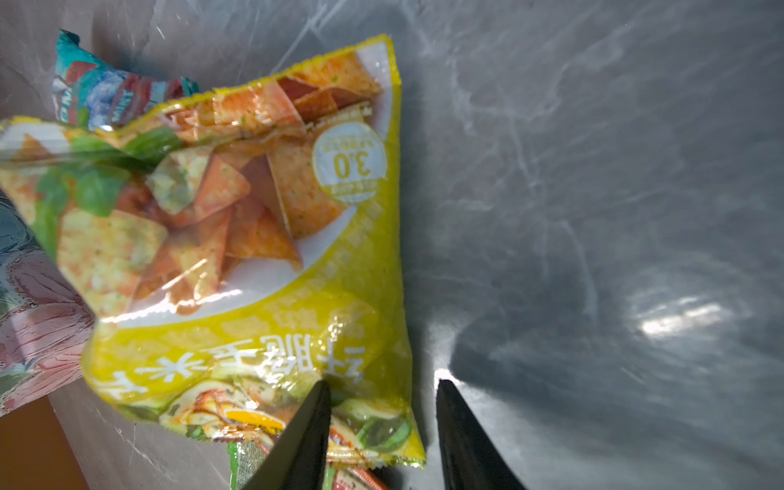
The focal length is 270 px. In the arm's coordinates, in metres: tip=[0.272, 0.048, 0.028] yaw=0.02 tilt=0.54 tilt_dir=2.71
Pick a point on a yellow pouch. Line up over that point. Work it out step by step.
Yellow pouch: at (216, 218)
Where the gripper would land: (385, 396)
Error right in the picture: about -0.042 m
Error up in the picture: about 0.058 m
Picture right, in the arm's axes = (cos(yaw), sin(yaw)) = (cos(0.02), sin(0.02)) = (1.000, 0.020)
Picture up, in the arm's axes = (-sin(yaw), cos(yaw)) = (-0.020, 1.000)
Move = error right * picture right + error up * picture up = -0.042 * (1.000, 0.020) + 0.058 * (-0.020, 1.000) = (-0.043, 0.057) m
Target = tip + move = (0.272, 0.048) + (-0.043, 0.057) = (0.229, 0.105) m
Length of the move = sqrt((-0.043)^2 + 0.057^2) = 0.071 m
Lined up to begin with (within 0.02 m)? 0.071 >= 0.02, so no
